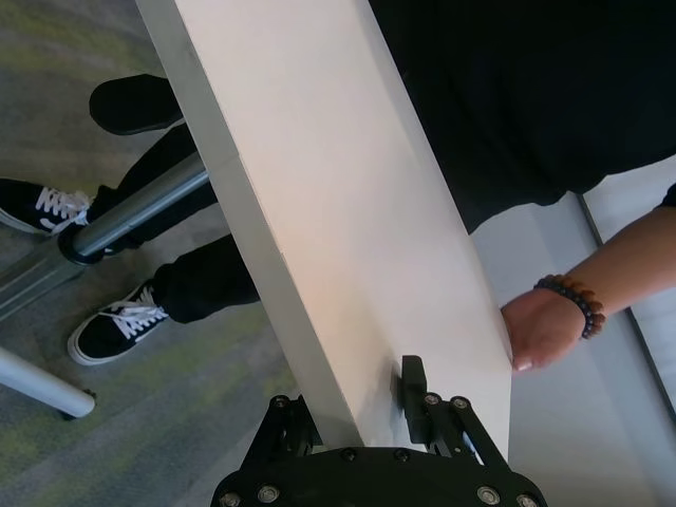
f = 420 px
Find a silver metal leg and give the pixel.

[138, 206]

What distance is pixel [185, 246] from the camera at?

Approx. 1195 millimetres

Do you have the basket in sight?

No

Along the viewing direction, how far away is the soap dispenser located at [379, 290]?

This image doesn't seem to have a soap dispenser in it.

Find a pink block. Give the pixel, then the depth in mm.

I can't see the pink block here.

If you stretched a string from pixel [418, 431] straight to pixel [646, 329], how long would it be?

Approx. 1340 millimetres

